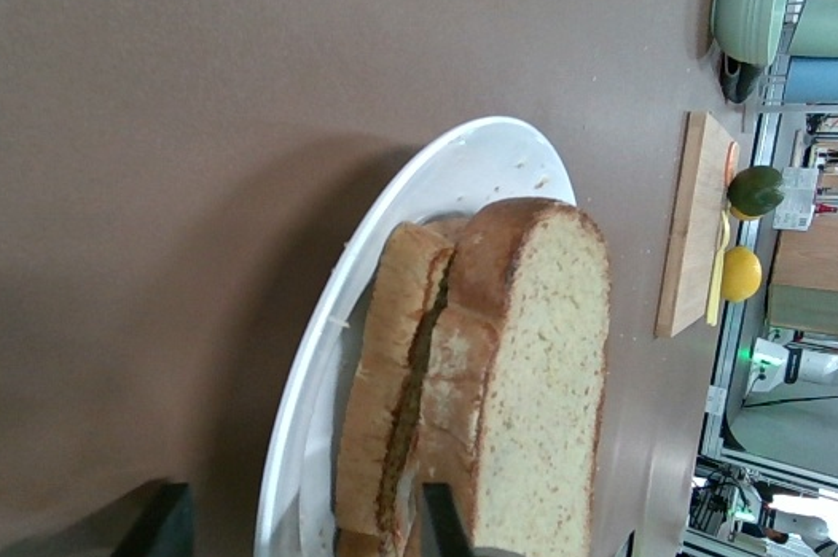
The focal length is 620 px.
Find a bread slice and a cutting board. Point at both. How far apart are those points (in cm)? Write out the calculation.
Bread slice: at (408, 295), depth ≈ 16.1 cm
Cutting board: at (698, 209), depth ≈ 66.1 cm
Difference in the image plane ≈ 37.3 cm
Depth difference = 66.1 - 16.1 = 50.0 cm
Total distance = sqrt(difference in the image plane^2 + depth difference^2) = sqrt(37.3^2 + 50.0^2) = 62.4 cm
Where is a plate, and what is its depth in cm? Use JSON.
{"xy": [493, 159], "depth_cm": 20.7}
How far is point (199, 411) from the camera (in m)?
0.161
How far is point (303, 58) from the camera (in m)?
0.171
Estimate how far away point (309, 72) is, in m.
0.174
